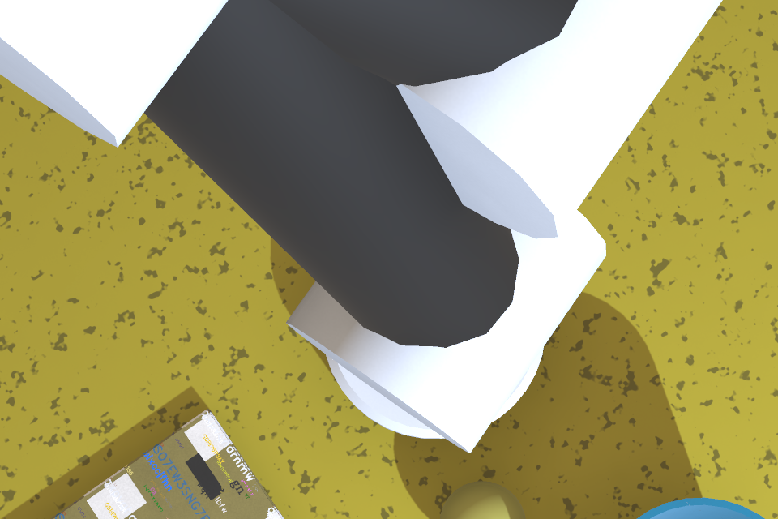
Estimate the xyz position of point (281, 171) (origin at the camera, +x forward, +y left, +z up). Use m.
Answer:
(0.276, 0.023, 0.019)

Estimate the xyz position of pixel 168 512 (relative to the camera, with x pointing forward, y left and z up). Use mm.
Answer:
(605, 103, -118)

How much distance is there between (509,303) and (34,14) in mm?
272

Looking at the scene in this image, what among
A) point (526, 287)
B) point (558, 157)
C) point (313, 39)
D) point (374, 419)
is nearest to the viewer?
point (313, 39)

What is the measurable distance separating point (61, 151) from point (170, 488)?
0.574ft

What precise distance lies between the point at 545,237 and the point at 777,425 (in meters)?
0.349

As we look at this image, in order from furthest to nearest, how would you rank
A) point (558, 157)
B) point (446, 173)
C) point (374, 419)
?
point (374, 419) > point (446, 173) > point (558, 157)

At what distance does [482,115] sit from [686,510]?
0.329m

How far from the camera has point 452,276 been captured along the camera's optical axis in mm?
367

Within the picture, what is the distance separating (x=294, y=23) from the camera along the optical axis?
232mm

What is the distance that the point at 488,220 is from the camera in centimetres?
37.5

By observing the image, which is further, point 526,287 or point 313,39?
point 526,287

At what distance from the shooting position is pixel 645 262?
632mm

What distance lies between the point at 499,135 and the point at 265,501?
36.8 centimetres

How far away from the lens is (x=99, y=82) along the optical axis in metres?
0.181

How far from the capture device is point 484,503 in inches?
22.81

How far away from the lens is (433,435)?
588 millimetres

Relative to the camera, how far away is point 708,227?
24.97 inches

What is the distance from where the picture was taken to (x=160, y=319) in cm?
62.8

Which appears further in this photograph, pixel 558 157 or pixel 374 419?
pixel 374 419

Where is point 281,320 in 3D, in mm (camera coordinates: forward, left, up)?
(628, 52, -30)

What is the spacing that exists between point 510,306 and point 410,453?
0.212m

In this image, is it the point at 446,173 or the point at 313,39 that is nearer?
the point at 313,39
